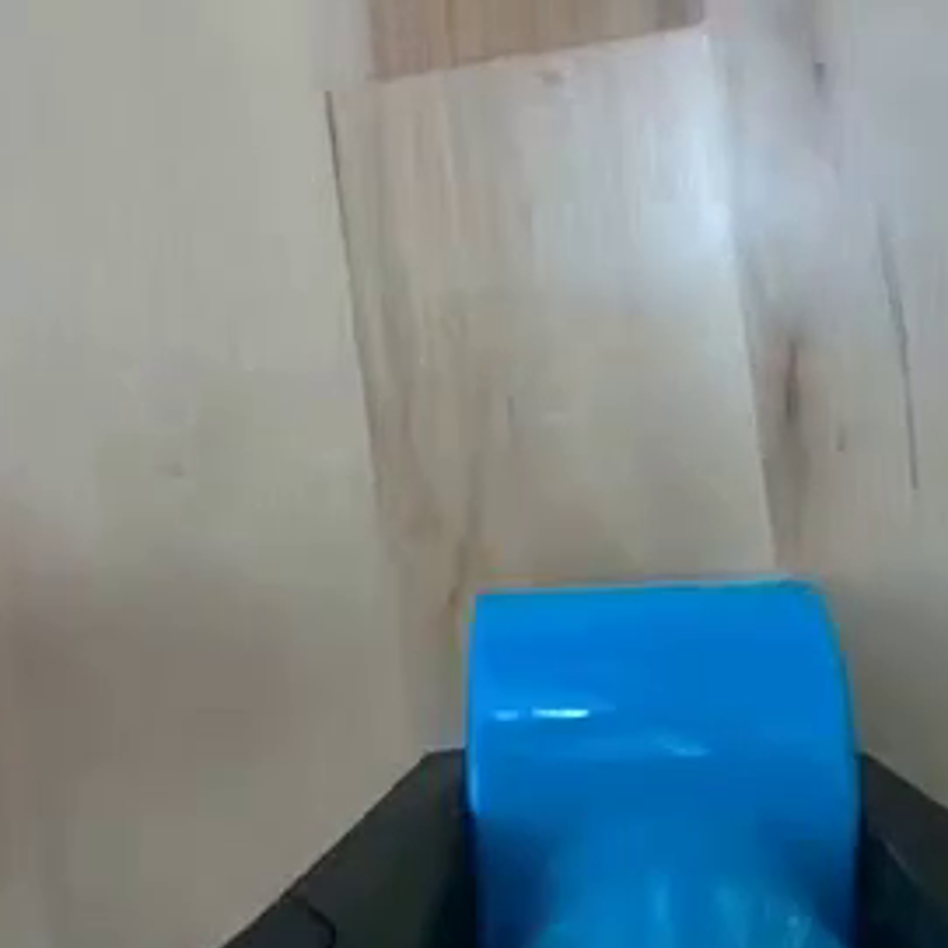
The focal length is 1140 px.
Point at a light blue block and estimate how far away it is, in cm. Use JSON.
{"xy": [662, 869], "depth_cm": 7.7}
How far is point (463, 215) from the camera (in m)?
0.129
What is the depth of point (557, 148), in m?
0.128
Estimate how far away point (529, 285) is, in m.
0.128
